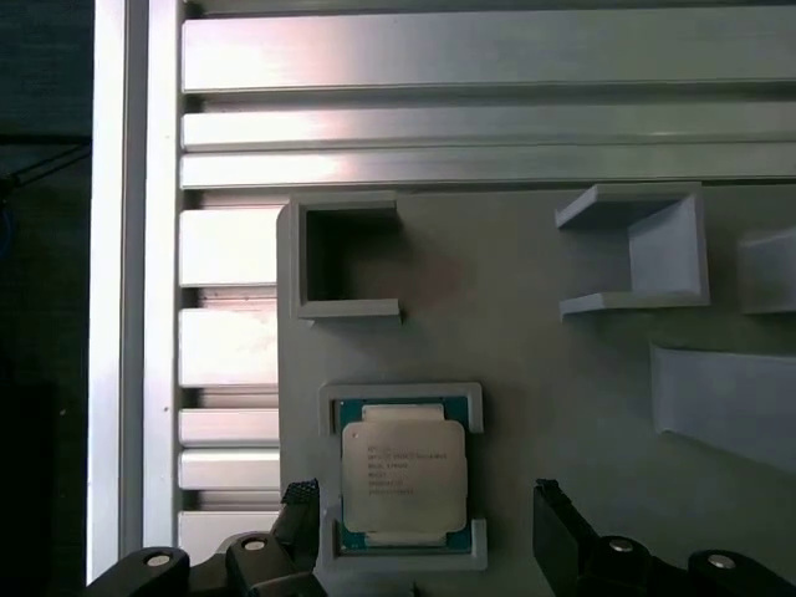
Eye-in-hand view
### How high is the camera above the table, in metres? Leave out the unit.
0.195

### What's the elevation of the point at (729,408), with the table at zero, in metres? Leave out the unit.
0.047

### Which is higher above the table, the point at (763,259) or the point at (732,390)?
point at (732,390)

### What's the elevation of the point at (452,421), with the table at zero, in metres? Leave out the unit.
0.022

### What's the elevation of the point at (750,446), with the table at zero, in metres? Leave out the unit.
0.055

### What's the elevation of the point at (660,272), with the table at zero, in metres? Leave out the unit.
0.028

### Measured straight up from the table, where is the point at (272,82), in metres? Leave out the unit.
0.000

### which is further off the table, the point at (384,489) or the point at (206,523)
point at (384,489)

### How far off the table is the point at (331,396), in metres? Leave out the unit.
0.019

